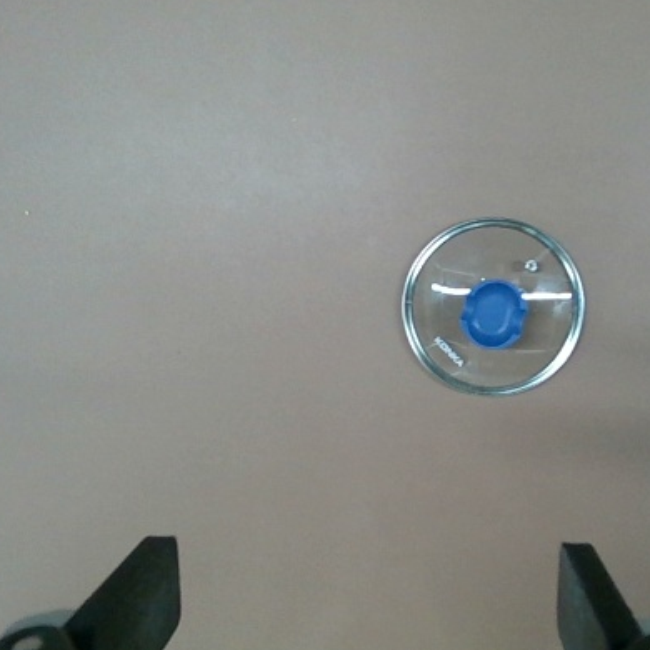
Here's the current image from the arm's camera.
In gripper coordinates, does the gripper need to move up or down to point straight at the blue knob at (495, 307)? Up.
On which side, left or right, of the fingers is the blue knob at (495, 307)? Right.
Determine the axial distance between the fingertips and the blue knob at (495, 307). 41.3 centimeters.
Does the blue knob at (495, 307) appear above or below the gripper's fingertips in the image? Above.
